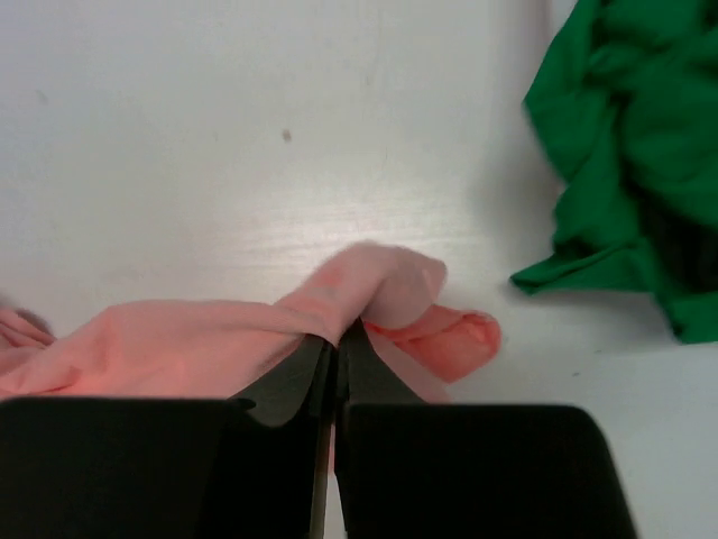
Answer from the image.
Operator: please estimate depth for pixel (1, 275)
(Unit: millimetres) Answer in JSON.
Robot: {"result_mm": 345}
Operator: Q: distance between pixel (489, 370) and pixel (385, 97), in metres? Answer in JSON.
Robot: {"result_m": 0.209}
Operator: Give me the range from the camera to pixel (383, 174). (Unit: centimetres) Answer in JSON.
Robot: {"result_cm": 31.7}
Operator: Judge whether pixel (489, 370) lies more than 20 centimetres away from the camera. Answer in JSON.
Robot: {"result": true}
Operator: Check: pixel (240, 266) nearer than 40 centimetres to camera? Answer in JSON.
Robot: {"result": true}
